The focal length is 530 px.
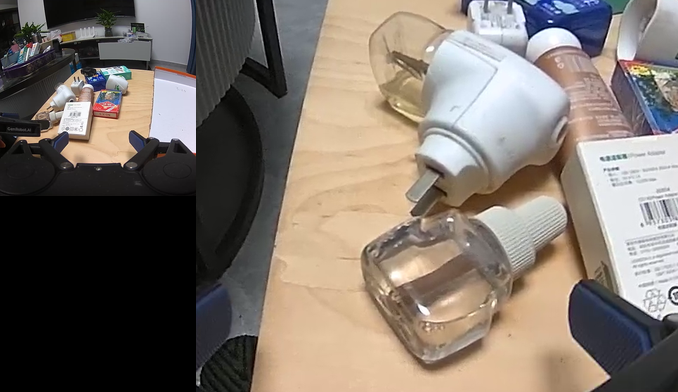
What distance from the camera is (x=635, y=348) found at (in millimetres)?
109

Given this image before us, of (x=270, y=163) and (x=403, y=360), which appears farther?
(x=270, y=163)

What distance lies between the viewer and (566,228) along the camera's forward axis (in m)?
0.223

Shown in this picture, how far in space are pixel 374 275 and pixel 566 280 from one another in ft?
0.260

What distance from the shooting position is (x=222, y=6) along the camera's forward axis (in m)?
0.464

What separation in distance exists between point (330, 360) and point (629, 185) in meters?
0.128

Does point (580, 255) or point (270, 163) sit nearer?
point (580, 255)

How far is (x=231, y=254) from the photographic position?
2.172 ft

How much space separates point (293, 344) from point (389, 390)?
0.131 ft

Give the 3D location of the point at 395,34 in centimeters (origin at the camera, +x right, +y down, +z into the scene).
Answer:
(-1.9, -7.7, 24.3)

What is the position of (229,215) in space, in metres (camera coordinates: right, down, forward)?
(-0.283, 0.028, 0.681)

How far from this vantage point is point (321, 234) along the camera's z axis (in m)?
0.217

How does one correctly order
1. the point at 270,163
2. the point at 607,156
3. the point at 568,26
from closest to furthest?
the point at 607,156
the point at 568,26
the point at 270,163

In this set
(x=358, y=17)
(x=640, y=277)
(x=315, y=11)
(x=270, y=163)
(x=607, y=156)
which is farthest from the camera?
(x=315, y=11)

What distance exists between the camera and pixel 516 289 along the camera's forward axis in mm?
204

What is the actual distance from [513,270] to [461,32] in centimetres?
10.8

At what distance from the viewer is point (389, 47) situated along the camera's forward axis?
246mm

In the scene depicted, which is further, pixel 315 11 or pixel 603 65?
pixel 315 11

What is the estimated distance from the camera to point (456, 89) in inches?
8.47

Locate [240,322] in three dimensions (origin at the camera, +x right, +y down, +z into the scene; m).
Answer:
(-0.245, 0.162, 0.618)

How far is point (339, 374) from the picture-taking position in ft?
0.583

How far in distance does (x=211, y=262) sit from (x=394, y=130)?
0.463 metres

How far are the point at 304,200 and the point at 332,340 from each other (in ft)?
0.228
